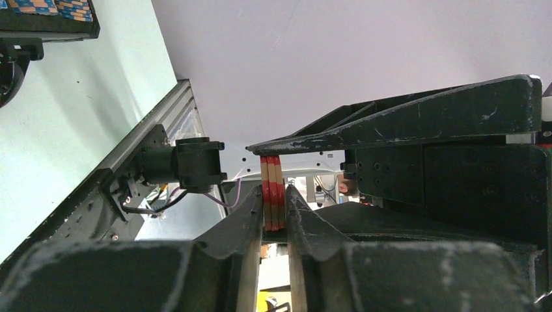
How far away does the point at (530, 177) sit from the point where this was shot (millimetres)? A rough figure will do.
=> 108
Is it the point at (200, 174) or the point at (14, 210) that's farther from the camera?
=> point at (200, 174)
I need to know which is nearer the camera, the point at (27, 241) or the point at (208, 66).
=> point at (27, 241)
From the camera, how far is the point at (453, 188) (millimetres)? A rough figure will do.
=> 129
